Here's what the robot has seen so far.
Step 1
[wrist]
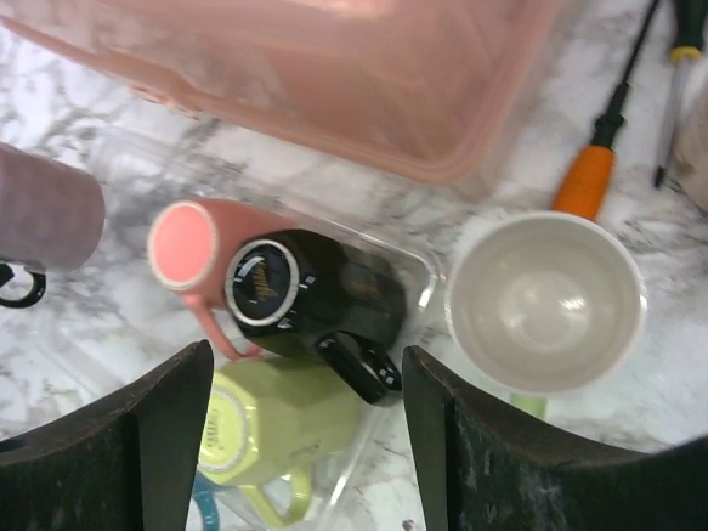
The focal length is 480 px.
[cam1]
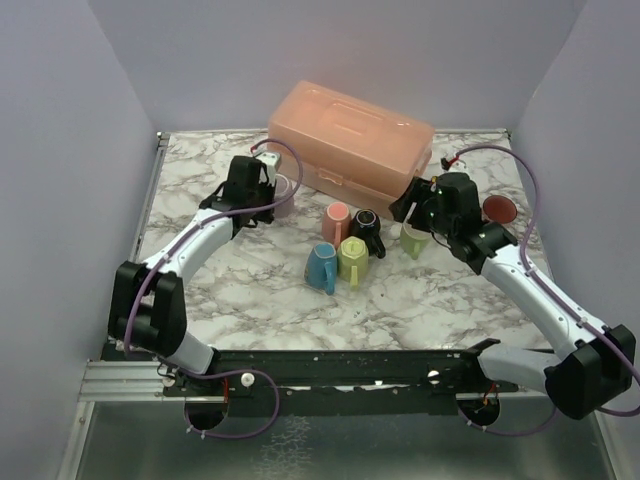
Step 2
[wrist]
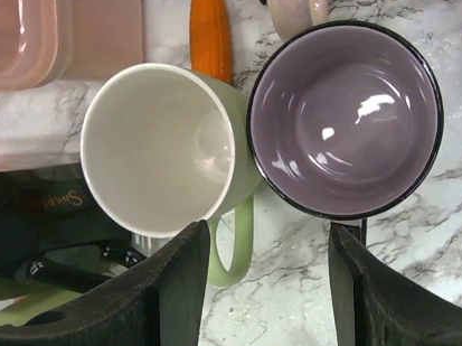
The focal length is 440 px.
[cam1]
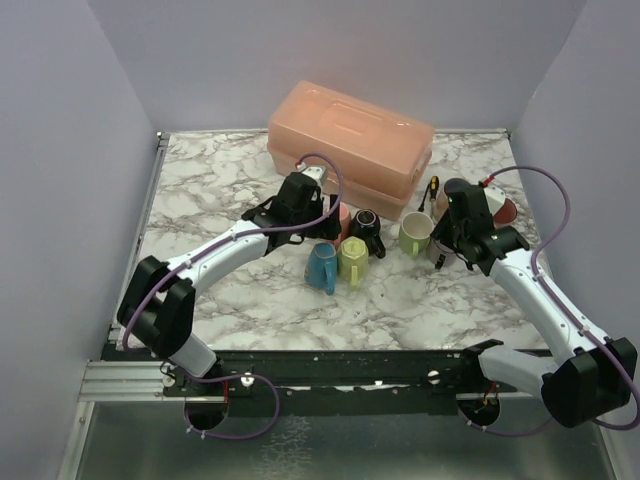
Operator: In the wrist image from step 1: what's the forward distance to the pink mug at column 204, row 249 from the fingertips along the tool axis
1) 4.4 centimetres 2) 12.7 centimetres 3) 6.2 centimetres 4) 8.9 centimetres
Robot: 2
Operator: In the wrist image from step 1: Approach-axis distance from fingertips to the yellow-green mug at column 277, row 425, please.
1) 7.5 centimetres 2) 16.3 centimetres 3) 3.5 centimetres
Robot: 3
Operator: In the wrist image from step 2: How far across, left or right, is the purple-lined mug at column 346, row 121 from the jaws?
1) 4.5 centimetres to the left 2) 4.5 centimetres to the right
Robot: 2
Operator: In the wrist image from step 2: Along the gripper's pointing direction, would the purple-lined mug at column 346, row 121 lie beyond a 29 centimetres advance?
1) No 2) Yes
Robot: 1
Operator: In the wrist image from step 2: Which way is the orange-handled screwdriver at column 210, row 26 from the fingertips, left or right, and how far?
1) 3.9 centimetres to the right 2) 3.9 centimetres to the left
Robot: 2
